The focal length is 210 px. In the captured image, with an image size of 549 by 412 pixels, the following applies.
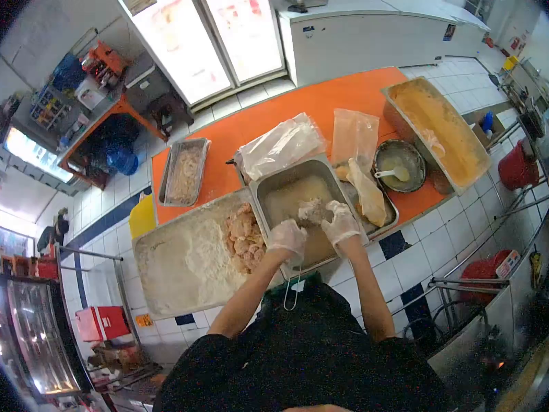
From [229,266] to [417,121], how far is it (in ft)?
3.192

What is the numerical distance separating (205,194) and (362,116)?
668 millimetres

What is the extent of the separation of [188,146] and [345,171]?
26.35 inches

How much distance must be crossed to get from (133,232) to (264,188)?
86.7 cm

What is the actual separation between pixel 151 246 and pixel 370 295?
30.27 inches

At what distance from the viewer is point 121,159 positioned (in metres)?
1.959

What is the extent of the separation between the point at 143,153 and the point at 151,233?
65.81 inches

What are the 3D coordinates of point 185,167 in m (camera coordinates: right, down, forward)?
(-0.382, -0.161, 0.839)

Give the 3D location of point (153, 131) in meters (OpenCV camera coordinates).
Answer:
(-1.287, -0.787, 1.878)

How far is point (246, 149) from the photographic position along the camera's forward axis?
2.237ft

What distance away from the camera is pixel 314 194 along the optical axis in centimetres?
70.6

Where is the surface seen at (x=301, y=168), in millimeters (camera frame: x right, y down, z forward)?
(96, -132, 743)

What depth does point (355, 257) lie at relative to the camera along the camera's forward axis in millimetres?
452

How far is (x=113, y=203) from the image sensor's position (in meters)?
1.909

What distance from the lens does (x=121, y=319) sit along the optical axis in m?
1.436

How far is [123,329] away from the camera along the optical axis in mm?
1406

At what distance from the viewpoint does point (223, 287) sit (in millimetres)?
699

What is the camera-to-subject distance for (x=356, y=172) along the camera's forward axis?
558mm
